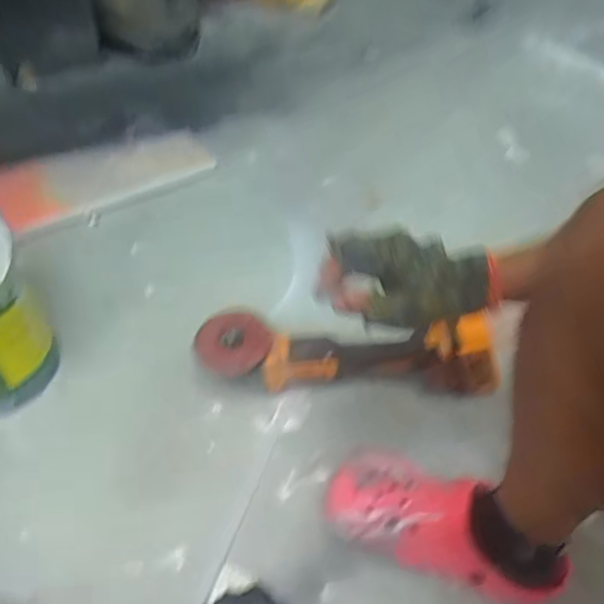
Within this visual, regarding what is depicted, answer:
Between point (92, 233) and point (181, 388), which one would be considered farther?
point (92, 233)

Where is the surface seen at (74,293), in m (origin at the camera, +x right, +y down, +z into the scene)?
(-0.355, -0.014, 0.863)

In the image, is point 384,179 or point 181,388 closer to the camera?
point 181,388

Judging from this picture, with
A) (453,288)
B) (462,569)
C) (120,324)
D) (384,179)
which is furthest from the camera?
(384,179)

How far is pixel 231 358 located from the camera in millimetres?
713

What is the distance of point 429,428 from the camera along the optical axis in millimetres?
728

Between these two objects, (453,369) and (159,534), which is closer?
(159,534)

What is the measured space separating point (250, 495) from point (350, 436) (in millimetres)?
149

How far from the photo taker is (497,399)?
2.426 ft

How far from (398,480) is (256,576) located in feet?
0.612

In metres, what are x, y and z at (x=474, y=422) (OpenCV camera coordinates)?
(0.225, 0.157, 0.722)

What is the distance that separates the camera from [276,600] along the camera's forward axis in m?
0.592

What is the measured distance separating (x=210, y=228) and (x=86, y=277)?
0.289 m

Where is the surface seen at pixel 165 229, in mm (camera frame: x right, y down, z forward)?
(-263, -139, 1067)

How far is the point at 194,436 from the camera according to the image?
707 mm

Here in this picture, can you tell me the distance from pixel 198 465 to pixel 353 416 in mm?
212

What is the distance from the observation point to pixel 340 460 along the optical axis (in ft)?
2.311

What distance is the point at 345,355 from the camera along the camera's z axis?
0.726m

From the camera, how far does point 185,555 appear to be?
0.607m

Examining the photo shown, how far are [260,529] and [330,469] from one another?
0.115 meters

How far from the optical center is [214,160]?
1.128m

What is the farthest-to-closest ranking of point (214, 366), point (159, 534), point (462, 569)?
1. point (214, 366)
2. point (159, 534)
3. point (462, 569)

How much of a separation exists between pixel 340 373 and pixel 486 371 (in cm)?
19.6
